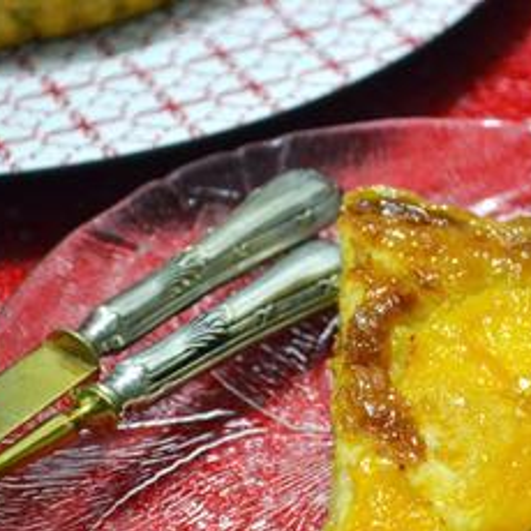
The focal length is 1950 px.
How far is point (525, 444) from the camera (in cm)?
40.1
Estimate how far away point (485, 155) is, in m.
0.505
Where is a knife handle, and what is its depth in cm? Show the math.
Position in the image: (218, 257)
Opposite edges: (86, 340), (331, 183)
Apparent size = √((331 - 86)² + (340 - 183)²) = 291 px
Real size ≈ 7.0 cm
Depth = focal length · real size / apparent size = 1950 · 7.0 / 291 = 46.9 cm
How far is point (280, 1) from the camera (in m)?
0.567
